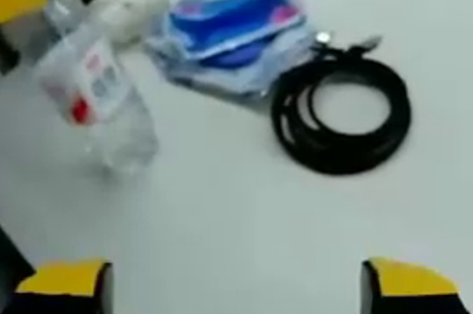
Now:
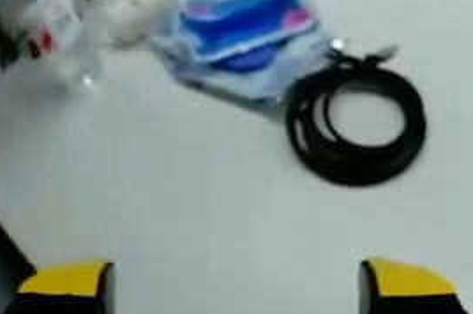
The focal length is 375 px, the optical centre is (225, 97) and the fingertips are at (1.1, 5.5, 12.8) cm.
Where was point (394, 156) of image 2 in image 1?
[379, 143]
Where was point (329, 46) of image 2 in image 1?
[314, 40]
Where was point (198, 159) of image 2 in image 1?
[187, 154]
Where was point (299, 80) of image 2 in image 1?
[283, 73]
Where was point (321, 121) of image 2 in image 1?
[306, 112]
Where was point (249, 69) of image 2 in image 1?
[237, 65]
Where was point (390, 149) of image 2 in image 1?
[375, 136]
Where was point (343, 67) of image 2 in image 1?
[327, 59]
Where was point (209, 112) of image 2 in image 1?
[199, 108]
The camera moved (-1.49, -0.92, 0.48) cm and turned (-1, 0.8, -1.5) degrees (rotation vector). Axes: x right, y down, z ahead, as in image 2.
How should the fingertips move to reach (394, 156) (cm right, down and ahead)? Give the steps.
Match in image 1: (379, 143)
Lens distortion: too large to triangulate
Depth ≈ 23.1 cm
Right of the camera ≈ 11.3 cm
Down from the camera ≈ 3.9 cm
From the fingertips = (right, down, depth) - fingertips = (11.3, 3.9, 23.1) - (1.1, 5.5, 12.8) = (10.2, -1.6, 10.3) cm
Between the fingers? no
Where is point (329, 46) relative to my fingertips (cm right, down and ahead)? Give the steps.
Match in image 1: (314, 40)
Lens distortion: small
With the camera's turn undone = (314, 40) rotated by (1, -0.8, 1.5) degrees = (310, 36)
Parallax in x = 310 - 329 = -19 px
Pixels from centre = 310 - 225 = 85 px
Depth = (focal length · move right - pixels from centre · move ahead) / parallax = (375 · (-1.49) - 85 · 0.48) / (-19) = (-558.75 - 40.8) / (-19) = -599.55 / (-19) = 31.6 cm
Right of the camera ≈ 9.1 cm
Down from the camera ≈ -4.5 cm
From the fingertips = (right, down, depth) - fingertips = (9.1, -4.5, 31.6) - (1.1, 5.5, 12.8) = (8.0, -10.0, 18.8) cm
Between the fingers? no
